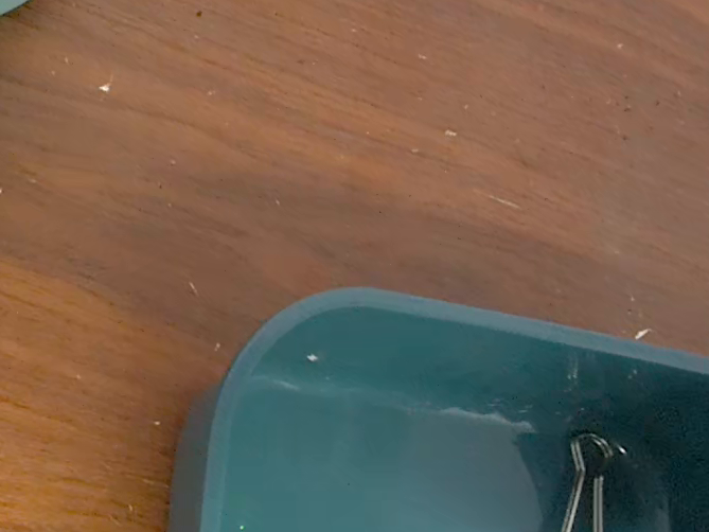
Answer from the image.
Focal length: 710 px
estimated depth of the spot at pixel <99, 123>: 26cm
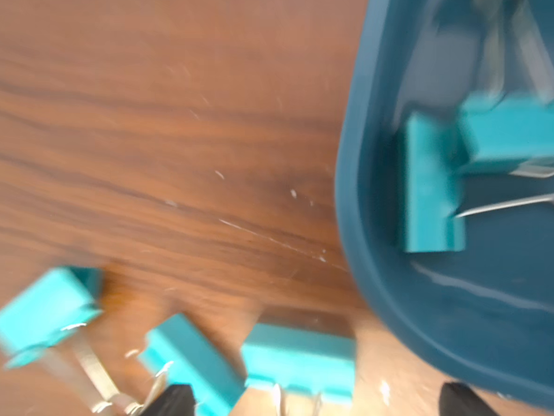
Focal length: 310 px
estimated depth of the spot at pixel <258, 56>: 17cm
